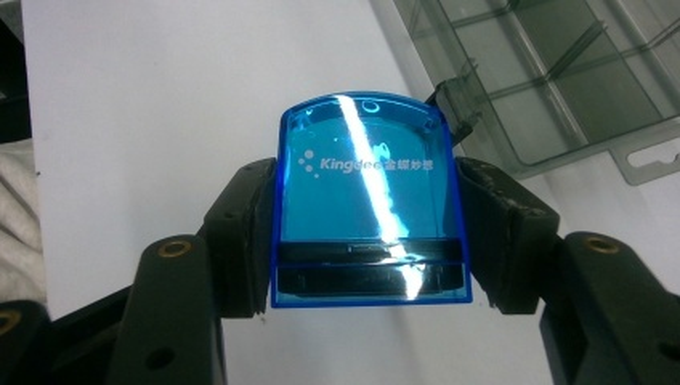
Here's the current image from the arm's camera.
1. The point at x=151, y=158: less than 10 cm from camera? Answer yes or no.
No.
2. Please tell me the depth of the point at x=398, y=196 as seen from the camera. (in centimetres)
In this image, the depth of the point at x=398, y=196 is roughly 8.4 cm.
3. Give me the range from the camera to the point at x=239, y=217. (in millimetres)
The point at x=239, y=217 appears at a camera distance of 70 mm.
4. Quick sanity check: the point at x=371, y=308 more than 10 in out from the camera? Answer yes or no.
No.
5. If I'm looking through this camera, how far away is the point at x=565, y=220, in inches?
The point at x=565, y=220 lies at roughly 6.6 in from the camera.
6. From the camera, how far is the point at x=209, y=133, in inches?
The camera is separated from the point at x=209, y=133 by 7.0 in.
